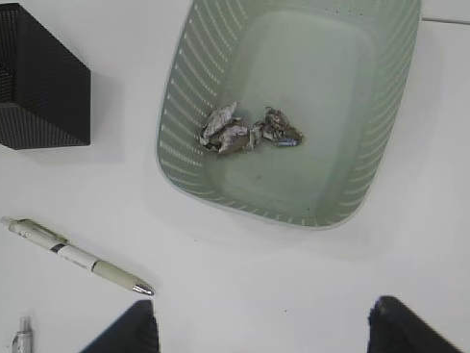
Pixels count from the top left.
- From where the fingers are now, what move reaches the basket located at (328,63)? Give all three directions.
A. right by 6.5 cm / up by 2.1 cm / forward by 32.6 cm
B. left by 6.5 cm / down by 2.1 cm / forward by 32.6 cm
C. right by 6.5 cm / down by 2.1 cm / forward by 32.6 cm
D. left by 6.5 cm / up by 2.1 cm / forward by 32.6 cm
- A.
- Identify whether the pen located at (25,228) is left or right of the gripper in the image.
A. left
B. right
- A.
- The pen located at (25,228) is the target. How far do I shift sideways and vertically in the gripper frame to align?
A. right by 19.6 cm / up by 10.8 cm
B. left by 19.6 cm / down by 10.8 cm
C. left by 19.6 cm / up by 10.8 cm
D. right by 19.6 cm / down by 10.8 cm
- B.
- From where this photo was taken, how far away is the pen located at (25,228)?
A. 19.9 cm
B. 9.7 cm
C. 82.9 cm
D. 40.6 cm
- D.
